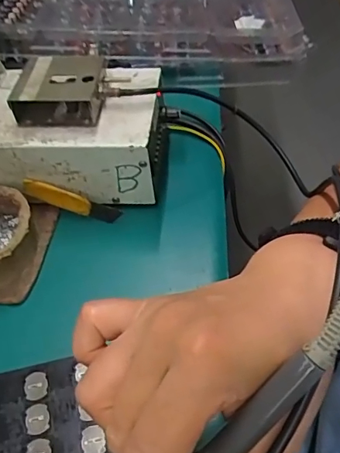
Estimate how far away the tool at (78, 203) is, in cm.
40.6
